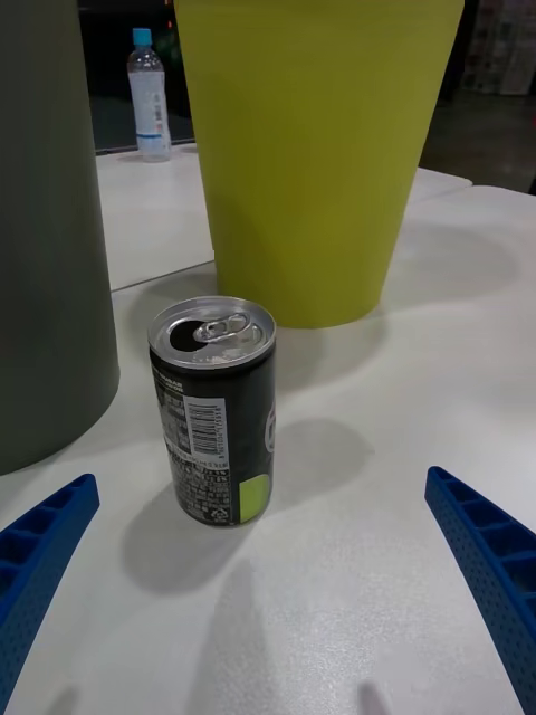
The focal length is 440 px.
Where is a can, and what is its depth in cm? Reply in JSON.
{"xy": [213, 423], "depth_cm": 17.6}
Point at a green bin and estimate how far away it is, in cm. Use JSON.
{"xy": [314, 146], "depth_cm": 27.7}
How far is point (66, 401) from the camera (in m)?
0.250
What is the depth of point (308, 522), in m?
0.224
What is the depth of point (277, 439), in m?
0.270
